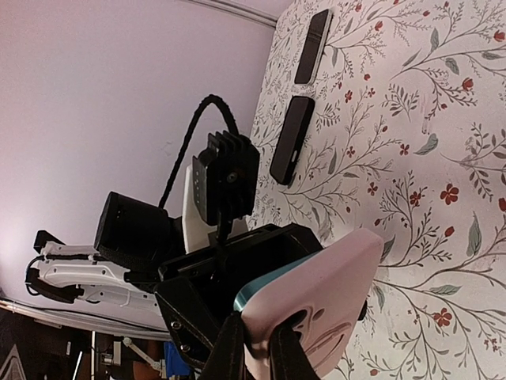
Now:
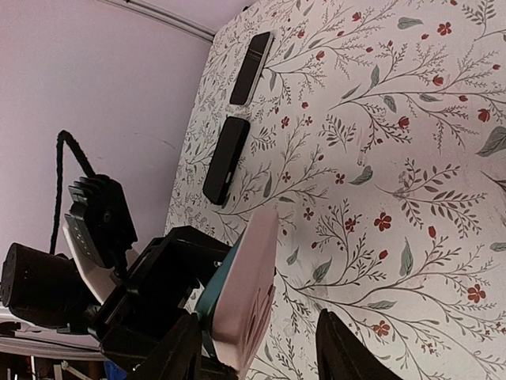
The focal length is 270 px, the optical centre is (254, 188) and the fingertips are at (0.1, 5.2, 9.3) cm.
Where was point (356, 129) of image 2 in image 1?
[420, 96]
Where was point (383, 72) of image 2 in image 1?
[442, 34]
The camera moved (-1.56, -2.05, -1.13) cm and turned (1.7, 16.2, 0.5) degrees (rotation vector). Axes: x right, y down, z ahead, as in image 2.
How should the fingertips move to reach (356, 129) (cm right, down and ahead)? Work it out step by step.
Same point in image 1: (420, 96)
Lens distortion: too large to triangulate
Estimated depth ≈ 26.2 cm
Right of the camera ≈ 10.6 cm
Down from the camera ≈ -6.1 cm
From the fingertips = (right, down, depth) − fingertips = (10.6, -6.1, 26.2) − (0.1, 5.2, 9.3) = (10.5, -11.3, 16.9) cm
Between the fingers? no
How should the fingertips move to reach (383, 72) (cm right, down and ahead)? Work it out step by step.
Same point in image 1: (442, 34)
Lens distortion: too large to triangulate
Estimated depth ≈ 24.2 cm
Right of the camera ≈ 13.4 cm
Down from the camera ≈ -12.1 cm
From the fingertips = (right, down, depth) − fingertips = (13.4, -12.1, 24.2) − (0.1, 5.2, 9.3) = (13.3, -17.3, 14.9) cm
Between the fingers? no
